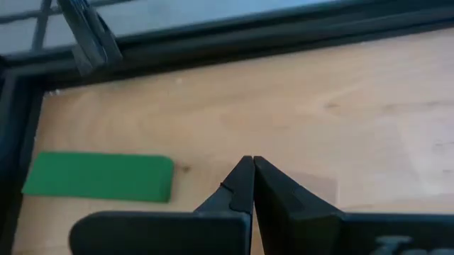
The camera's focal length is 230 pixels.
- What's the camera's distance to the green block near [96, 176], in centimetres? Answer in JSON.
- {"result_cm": 12.6}
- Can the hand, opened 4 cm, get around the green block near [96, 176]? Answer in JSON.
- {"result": true}
